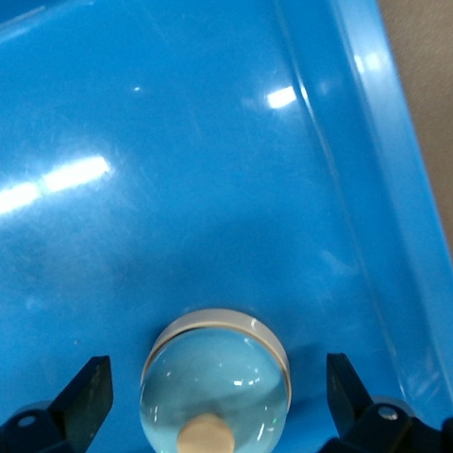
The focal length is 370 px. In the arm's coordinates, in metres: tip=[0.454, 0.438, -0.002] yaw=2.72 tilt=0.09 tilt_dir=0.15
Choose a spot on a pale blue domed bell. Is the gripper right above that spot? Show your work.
Pale blue domed bell: at (215, 393)
Spot straight below the gripper: (218, 360)
Offset right in the picture ≈ 0.004 m
Offset up in the picture ≈ 0.006 m (as if seen from straight overhead; perspective puts the point's pixel below the landing spot)
Picture right, in the arm's axes = (cos(yaw), sin(yaw)) = (cos(2.72), sin(2.72)) = (-0.912, 0.409)
Picture up, in the arm's axes = (-sin(yaw), cos(yaw)) = (-0.409, -0.912)
Move = offset right × picture right + offset up × picture up = 0.004 × (-0.912, 0.409) + 0.006 × (-0.409, -0.912) = (-0.006, -0.004) m
Target = tip + move = (0.454, 0.438) + (-0.006, -0.004) = (0.448, 0.434) m
Distance to move = √((-0.006)² + (-0.004)²) = 0.007 m
Lined up (within 0.02 m)? 0.007 < 0.02, so yes
